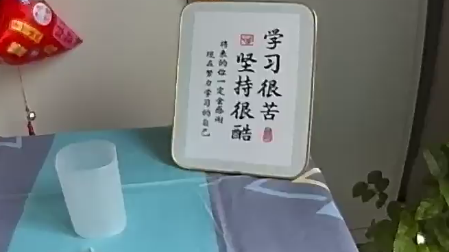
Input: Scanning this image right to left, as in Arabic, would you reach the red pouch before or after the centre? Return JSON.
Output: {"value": "after"}
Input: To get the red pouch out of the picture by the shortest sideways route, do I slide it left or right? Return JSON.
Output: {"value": "left"}
